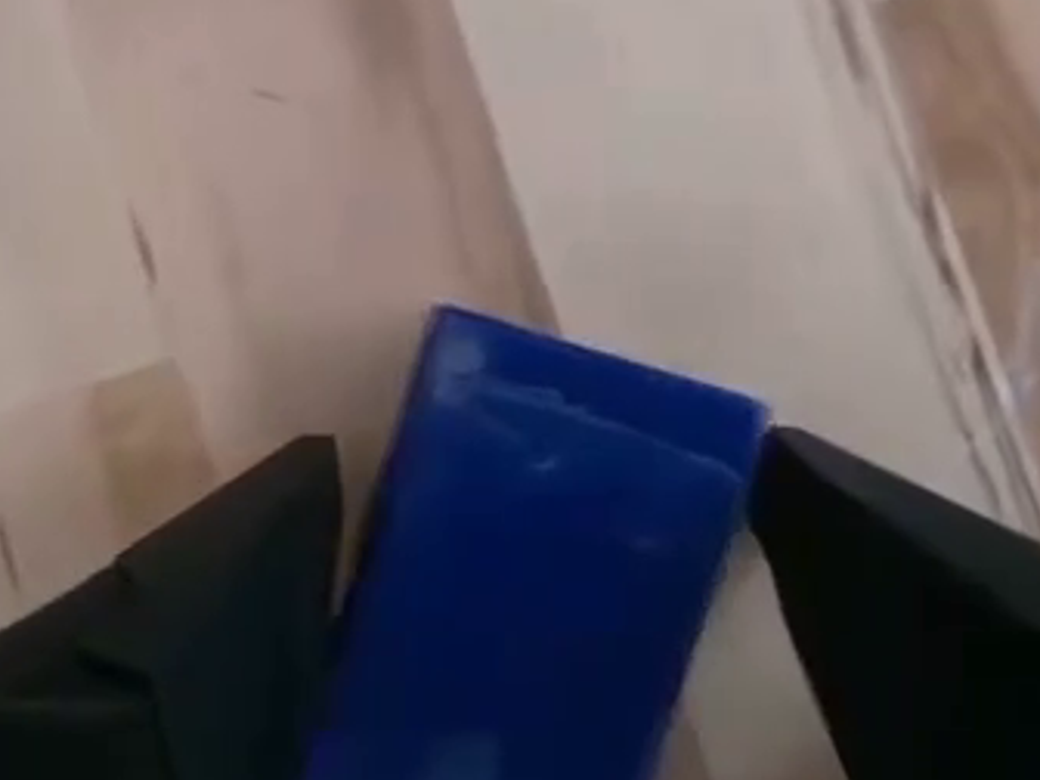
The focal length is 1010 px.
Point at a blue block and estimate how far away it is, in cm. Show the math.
Location: (574, 456)
Opposite edges: (362, 576), (682, 673)
Span in the image = √((682 − 362)² + (673 − 576)²) = 334 px
Real span ≈ 2.9 cm
Depth = focal length × real span / span in the image = 1010 × 2.9 / 334 = 8.8 cm
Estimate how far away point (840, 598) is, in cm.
8.8
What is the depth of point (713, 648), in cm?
9.9
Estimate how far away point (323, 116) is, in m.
0.102
